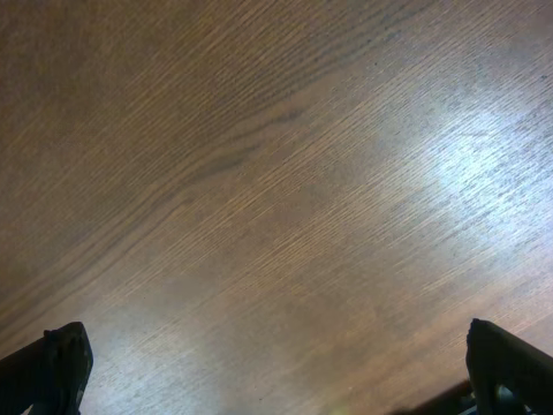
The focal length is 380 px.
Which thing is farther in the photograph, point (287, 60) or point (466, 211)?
point (466, 211)

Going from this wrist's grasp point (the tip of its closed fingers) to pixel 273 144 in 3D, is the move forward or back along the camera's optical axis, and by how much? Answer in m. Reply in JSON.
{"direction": "forward", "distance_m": 0.157}

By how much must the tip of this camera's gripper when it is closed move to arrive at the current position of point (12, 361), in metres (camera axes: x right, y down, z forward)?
(-0.049, -0.005, -0.024)

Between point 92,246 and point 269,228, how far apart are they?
0.432 ft

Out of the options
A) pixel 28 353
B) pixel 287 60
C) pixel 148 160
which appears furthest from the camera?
pixel 148 160

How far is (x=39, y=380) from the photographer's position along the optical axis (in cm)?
7.5

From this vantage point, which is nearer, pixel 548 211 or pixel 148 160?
pixel 148 160

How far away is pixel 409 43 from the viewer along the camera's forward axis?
0.757 feet

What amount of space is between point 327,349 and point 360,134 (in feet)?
0.640

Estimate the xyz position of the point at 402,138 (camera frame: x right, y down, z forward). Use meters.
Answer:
(0.086, -0.047, 0.257)

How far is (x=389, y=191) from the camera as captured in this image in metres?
0.273

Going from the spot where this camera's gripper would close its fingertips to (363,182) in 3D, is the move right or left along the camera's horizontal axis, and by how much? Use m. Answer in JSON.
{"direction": "right", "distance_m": 0.064}

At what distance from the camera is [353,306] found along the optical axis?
0.316 m

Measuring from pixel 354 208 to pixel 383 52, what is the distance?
0.107 metres

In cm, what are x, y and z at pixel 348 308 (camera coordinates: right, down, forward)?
(6.1, 8.5, 31.6)

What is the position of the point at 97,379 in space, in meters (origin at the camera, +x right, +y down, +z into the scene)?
(-0.161, 0.155, 0.331)

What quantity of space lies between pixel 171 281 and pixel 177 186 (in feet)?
0.268

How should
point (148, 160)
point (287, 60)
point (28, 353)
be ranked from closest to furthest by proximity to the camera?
1. point (28, 353)
2. point (287, 60)
3. point (148, 160)

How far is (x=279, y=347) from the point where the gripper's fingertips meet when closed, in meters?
0.251

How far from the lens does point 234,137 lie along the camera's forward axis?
24.8cm

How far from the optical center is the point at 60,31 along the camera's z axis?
0.213 metres

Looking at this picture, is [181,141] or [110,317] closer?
[181,141]

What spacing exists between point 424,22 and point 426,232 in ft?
0.486

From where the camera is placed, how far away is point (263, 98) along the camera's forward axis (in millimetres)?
238

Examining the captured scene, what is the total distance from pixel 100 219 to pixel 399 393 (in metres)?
0.318

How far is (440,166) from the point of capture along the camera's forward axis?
0.267 m

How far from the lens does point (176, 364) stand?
13.01 inches
